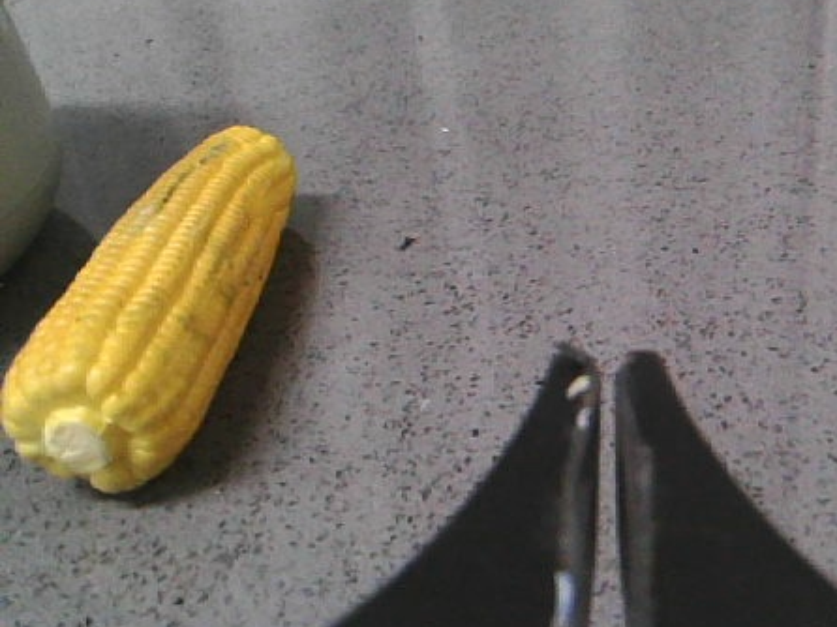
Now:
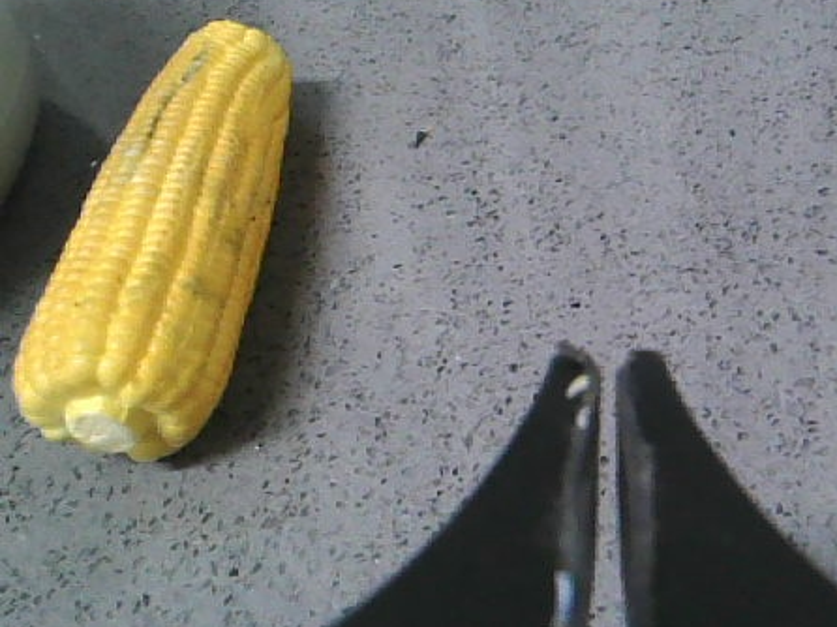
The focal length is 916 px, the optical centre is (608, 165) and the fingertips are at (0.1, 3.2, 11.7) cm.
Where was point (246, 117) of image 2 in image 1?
[253, 198]
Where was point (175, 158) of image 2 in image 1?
[185, 218]
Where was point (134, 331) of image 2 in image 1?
[127, 346]
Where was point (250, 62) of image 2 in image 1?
[263, 158]
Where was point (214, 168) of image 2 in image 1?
[219, 231]
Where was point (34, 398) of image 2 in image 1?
[21, 404]
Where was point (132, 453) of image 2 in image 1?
[97, 479]
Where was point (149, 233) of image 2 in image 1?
[153, 272]
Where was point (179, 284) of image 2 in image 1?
[173, 316]
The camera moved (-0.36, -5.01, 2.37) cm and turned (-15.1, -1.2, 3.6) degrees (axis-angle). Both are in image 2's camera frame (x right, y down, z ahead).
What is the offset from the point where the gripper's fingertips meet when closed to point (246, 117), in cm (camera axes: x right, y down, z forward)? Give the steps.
Match in image 1: (253, 198)
Lens distortion: small
Without the rotation = (253, 198) rotated by (15.1, 1.2, -3.6) degrees = (262, -24)
Shift in y = -24 − 117 = -141 px
Pixels from centre = -24 − 165 = -189 px
Depth = (focal length × move down − pixels from centre × move ahead) ÷ shift = (916 × (-5.01) − (-189) × 2.37) ÷ (-141) = (-4589.16 − (-447.93)) ÷ (-141) = -4141.23 ÷ (-141) = 29.4 cm
Right of the camera = (x − centre x) × depth ÷ focal length = (246 − 608) × 29.4 ÷ 916 = -11.6 cm
Down from the camera = (y − centre y) × depth ÷ focal length = (117 − 165) × 29.4 ÷ 916 = -1.5 cm
Offset = (right, down, depth) − fingertips = (-11.6, -1.5, 29.4) − (0.1, 3.2, 11.7) = (-11.7, -4.7, 17.7) cm
Between the fingers? no
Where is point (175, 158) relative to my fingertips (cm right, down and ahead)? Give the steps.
Match in image 1: (185, 218)
Lens distortion: small
Without the rotation = (185, 218) rotated by (15.1, 1.2, -3.6) degrees = (198, 1)
Shift in y = 1 − 158 = -157 px
Pixels from centre = 1 − 165 = -164 px
Depth = (focal length × move down − pixels from centre × move ahead) ÷ shift = (916 × (-5.01) − (-164) × 2.37) ÷ (-157) = (-4589.16 − (-388.68)) ÷ (-157) = -4200.48 ÷ (-157) = 26.8 cm
Right of the camera ≈ -12.5 cm
Down from the camera ≈ -0.2 cm
Offset = (right, down, depth) − fingertips = (-12.5, -0.2, 26.8) − (0.1, 3.2, 11.7) = (-12.6, -3.4, 15.1) cm
Between the fingers? no
